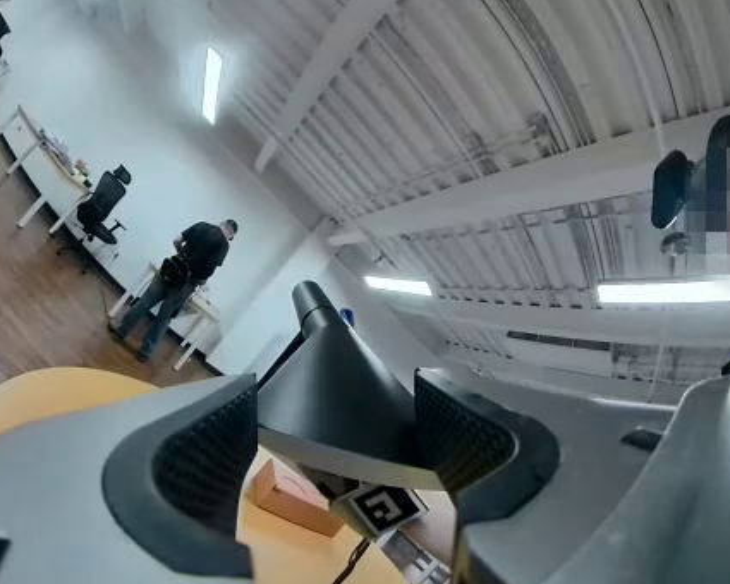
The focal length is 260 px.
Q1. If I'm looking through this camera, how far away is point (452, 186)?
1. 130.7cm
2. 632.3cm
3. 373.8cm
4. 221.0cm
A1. 4. 221.0cm

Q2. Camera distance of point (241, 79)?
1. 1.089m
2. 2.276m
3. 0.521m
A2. 2. 2.276m

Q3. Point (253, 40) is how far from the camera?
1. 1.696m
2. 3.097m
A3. 1. 1.696m

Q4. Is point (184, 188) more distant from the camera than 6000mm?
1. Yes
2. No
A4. 2. No

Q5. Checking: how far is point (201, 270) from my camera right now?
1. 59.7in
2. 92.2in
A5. 2. 92.2in

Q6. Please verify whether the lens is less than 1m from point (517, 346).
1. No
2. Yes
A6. 1. No

